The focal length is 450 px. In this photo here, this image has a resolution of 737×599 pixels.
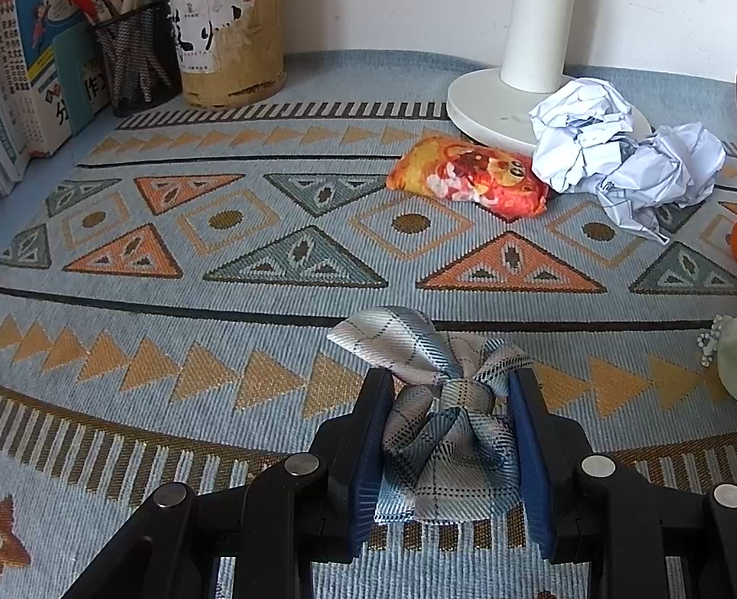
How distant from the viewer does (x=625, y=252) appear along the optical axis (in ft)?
0.654

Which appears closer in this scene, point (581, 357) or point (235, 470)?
point (235, 470)

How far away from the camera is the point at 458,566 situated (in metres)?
0.114

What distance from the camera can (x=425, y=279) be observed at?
0.195 m

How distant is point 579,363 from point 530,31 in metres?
0.250

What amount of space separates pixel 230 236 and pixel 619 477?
0.669 ft

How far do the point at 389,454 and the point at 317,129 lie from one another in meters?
0.251

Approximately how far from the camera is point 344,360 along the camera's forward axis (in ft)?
0.554

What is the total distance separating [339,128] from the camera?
11.63 inches

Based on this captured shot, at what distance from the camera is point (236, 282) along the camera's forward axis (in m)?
0.200

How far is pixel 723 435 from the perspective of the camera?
0.127 m

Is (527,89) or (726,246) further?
(527,89)

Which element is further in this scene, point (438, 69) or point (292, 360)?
point (438, 69)

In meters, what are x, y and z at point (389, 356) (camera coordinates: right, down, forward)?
(0.006, 0.016, 0.124)

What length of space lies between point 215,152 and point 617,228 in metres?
0.262

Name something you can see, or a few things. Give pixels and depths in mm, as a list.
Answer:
- plaid fabric bow (445, 421): 107 mm
- snack packet (470, 179): 217 mm

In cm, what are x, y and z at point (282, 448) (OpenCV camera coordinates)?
(-3.1, 5.1, 14.5)

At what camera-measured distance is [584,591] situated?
10.2cm
